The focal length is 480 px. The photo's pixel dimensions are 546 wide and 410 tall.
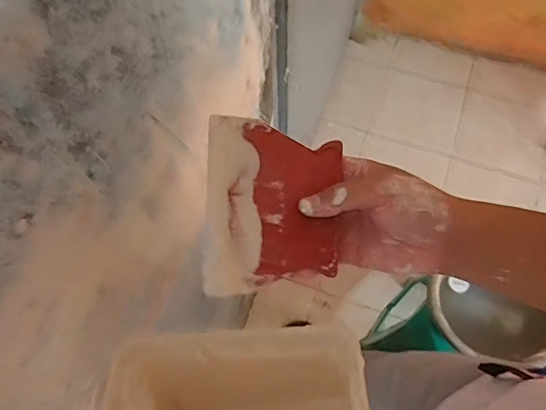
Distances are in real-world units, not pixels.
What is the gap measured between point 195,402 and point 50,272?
0.612 ft

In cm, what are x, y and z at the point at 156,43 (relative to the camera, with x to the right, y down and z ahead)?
(-10.6, -14.6, 43.3)

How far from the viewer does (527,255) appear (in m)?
0.350

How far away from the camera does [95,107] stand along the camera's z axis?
1.224 feet

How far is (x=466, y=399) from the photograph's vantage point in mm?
555

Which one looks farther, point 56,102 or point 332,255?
point 332,255

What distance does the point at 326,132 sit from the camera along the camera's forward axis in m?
1.678

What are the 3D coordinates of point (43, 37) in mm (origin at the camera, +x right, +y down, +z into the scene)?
(-142, -103, 296)

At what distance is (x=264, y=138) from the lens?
34.9cm

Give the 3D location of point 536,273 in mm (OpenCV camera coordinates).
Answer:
(194, 50, 352)

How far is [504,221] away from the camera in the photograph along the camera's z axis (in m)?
0.357

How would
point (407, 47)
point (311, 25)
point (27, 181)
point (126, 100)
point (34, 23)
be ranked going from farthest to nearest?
point (407, 47) > point (311, 25) > point (126, 100) > point (27, 181) > point (34, 23)

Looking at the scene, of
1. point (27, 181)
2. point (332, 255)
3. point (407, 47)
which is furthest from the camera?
point (407, 47)

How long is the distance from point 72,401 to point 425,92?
161.0 cm

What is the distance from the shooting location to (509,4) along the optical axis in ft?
5.222

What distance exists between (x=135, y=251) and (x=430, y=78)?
5.124 feet

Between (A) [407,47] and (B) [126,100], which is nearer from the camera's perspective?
(B) [126,100]

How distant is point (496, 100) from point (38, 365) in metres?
1.739

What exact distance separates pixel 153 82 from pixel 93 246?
0.164 metres

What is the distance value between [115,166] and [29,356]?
0.176m

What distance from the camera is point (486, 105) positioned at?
1.735 metres

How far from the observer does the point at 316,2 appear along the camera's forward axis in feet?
5.396

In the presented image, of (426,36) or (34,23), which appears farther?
(426,36)
